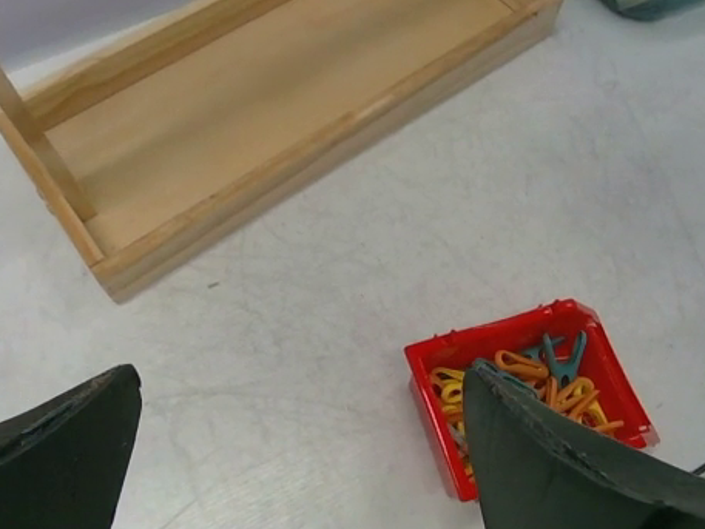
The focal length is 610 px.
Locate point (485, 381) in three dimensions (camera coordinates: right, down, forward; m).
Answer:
(0.029, 0.026, 0.132)

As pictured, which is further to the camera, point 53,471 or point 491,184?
point 491,184

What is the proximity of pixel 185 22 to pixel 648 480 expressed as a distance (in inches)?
26.80

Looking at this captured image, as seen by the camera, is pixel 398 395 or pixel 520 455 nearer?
pixel 520 455

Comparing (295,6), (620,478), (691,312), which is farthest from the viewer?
(295,6)

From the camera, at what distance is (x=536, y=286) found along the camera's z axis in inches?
22.44

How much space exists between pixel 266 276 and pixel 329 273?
2.33 inches

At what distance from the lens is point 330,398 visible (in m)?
0.515

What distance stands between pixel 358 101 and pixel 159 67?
0.222 m

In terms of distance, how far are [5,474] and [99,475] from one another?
1.46 inches

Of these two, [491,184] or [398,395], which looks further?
[491,184]

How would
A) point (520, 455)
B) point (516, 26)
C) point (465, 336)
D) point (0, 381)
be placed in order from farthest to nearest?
point (516, 26) > point (0, 381) > point (465, 336) > point (520, 455)

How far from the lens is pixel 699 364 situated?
53.9cm

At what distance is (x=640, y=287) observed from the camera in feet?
1.881

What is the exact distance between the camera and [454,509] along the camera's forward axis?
47.6 centimetres

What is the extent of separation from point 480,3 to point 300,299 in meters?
0.427

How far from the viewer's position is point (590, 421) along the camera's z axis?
490mm

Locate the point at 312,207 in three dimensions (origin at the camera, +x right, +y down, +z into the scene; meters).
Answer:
(-0.040, -0.055, 0.603)

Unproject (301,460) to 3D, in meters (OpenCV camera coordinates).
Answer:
(-0.042, 0.162, 0.489)

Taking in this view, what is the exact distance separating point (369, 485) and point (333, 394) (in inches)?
3.20

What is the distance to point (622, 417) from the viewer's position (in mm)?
477

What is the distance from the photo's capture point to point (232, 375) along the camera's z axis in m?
0.521

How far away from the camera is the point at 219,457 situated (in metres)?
0.488
